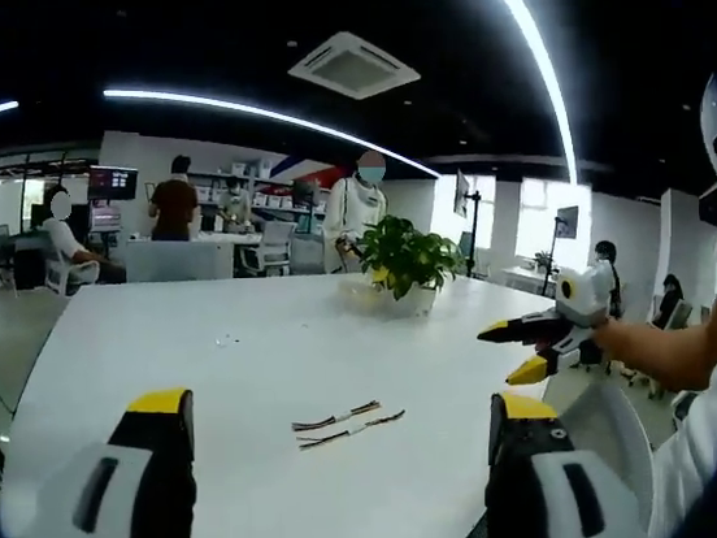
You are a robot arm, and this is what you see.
[request] Looking at this photo, what's the depth of the white table located at column 259, row 361 (meters)?
[reply] 0.51 m
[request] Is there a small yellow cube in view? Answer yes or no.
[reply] no
[request] Pixel column 552, row 129 vs pixel column 455, row 329: is the first one nearer the camera? Answer yes or no.
[reply] no
